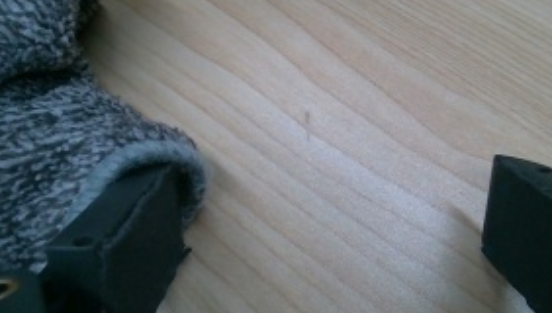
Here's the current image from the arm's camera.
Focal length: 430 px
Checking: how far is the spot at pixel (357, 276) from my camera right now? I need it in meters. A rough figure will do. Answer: Around 0.11 m
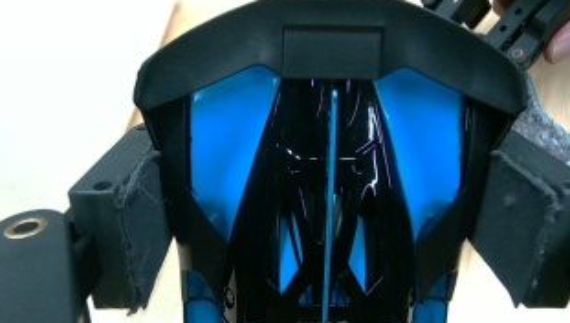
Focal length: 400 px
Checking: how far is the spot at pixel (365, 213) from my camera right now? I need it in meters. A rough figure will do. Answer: Around 0.08 m
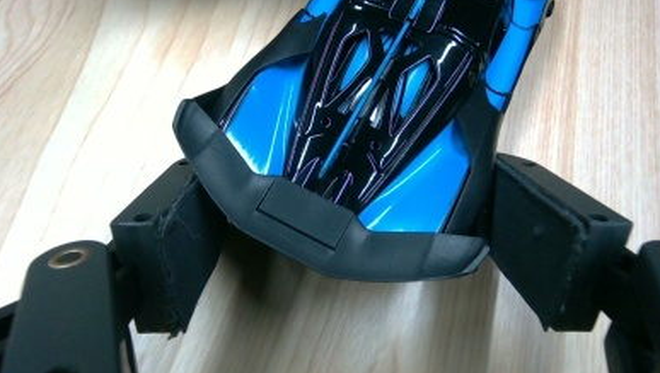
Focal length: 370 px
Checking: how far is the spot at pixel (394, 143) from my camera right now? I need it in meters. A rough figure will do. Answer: Around 0.08 m
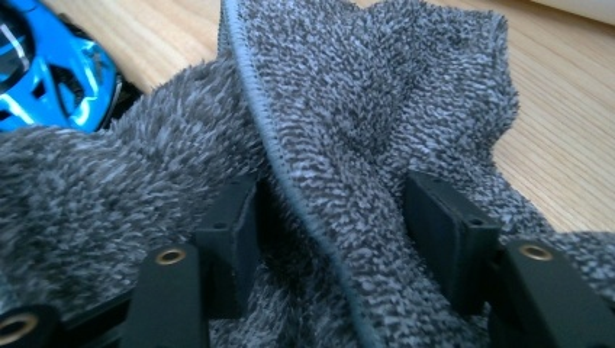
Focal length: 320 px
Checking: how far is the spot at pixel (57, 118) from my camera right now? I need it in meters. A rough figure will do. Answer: Around 0.12 m
